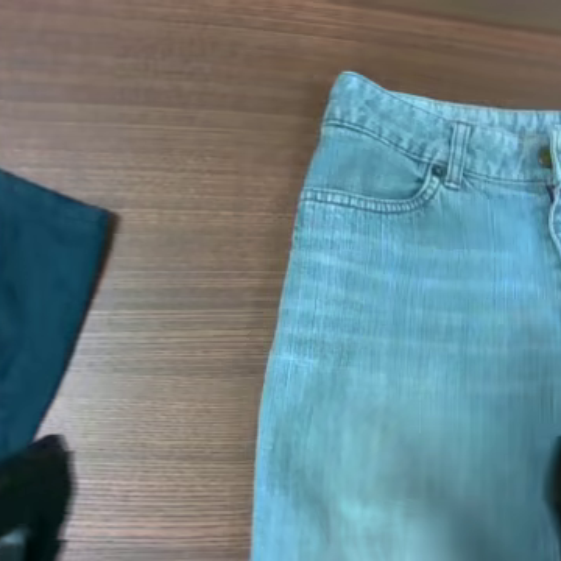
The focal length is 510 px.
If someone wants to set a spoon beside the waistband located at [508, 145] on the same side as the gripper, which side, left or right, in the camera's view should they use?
left
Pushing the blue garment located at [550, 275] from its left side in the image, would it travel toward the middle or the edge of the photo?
the edge
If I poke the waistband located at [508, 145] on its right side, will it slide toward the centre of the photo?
yes
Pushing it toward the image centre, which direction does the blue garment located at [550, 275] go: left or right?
left
